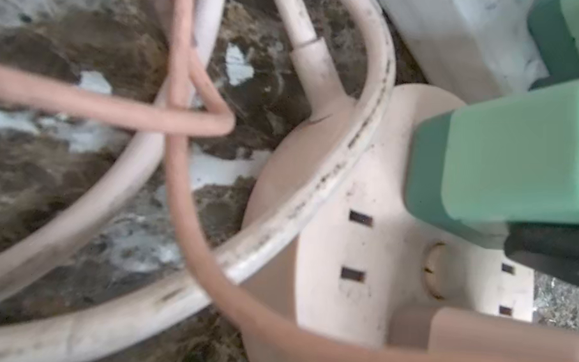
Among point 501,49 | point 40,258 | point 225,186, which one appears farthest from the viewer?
point 501,49

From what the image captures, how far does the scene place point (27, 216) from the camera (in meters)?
0.092

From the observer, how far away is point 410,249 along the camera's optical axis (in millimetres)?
109

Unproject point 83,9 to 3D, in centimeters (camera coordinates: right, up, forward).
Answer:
(-4.5, 3.6, 10.1)

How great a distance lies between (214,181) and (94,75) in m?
0.035

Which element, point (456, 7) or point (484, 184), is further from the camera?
point (456, 7)

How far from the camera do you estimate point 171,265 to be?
106mm

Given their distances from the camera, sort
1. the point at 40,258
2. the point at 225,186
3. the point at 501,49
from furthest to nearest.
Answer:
the point at 501,49, the point at 225,186, the point at 40,258

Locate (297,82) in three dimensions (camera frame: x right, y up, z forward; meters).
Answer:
(0.003, 0.028, 0.131)

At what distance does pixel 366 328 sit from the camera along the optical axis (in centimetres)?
10.0

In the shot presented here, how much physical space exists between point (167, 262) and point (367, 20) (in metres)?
0.078

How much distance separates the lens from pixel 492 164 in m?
0.088

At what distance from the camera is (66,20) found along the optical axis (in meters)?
0.099

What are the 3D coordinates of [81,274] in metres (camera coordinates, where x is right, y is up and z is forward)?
(-0.043, -0.018, 0.096)

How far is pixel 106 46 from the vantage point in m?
0.103

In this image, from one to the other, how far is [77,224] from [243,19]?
6.7 centimetres

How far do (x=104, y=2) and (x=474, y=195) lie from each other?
93 mm

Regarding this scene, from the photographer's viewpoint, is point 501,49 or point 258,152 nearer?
point 258,152

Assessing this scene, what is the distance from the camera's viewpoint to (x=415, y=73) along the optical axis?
0.528ft

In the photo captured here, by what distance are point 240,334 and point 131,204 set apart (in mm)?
41

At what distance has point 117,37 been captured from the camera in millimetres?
104

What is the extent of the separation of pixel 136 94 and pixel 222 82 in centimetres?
2.3

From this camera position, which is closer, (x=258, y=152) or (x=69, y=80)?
(x=69, y=80)
